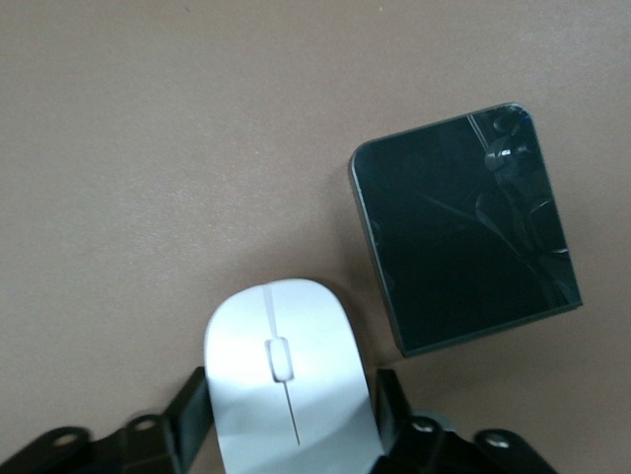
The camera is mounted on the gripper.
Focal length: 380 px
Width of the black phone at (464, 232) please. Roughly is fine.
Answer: 72 mm
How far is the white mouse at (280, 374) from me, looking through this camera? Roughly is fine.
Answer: 137 mm
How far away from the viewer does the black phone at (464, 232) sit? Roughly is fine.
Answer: 142 mm
